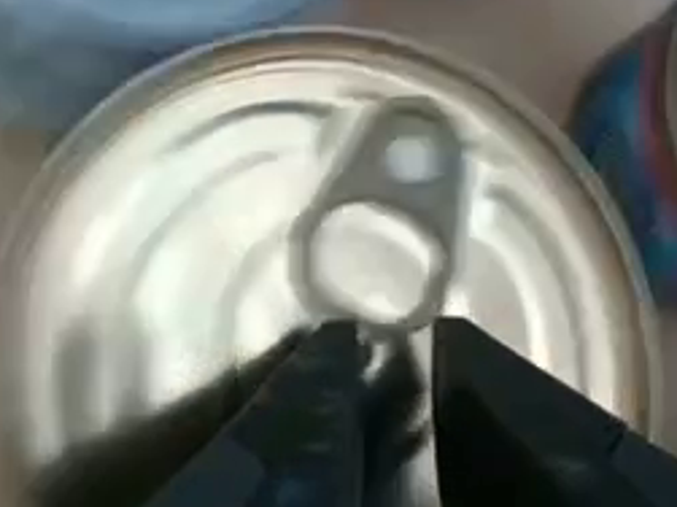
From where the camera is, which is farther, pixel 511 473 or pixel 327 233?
pixel 327 233

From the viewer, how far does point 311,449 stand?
7.3 centimetres

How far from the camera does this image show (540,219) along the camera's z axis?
4.95 inches

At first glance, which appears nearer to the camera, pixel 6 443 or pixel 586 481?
pixel 586 481

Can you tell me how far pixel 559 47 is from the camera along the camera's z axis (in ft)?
0.769

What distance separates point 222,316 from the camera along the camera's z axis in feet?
0.365

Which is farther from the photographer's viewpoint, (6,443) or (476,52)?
(476,52)

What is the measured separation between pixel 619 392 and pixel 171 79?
0.076 metres

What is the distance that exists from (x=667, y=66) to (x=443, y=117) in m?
0.104

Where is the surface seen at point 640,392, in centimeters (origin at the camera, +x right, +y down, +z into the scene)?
(4.3, 2.0, 12.8)

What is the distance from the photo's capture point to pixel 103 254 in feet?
0.358

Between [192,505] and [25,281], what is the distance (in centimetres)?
5.4

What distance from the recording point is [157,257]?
0.111 meters

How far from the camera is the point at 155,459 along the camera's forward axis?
0.107m

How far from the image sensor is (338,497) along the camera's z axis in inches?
2.89

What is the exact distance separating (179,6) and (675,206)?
12.4cm

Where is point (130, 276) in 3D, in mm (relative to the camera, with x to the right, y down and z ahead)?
(-26, 3, 110)

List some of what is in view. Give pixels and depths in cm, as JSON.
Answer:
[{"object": "pull-tab lid", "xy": [246, 254], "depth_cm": 11.4}]
